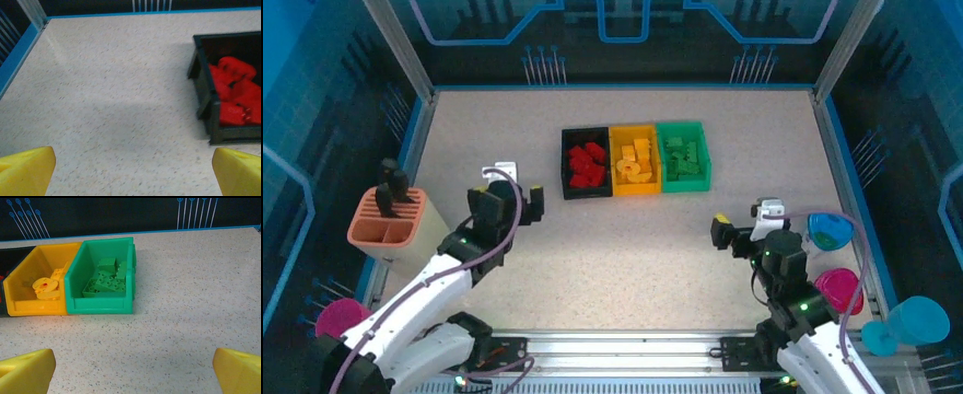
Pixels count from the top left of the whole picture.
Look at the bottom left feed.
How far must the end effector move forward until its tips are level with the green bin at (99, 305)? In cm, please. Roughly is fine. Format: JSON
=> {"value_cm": 18}
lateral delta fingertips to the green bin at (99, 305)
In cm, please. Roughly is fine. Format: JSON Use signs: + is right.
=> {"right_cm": -6}
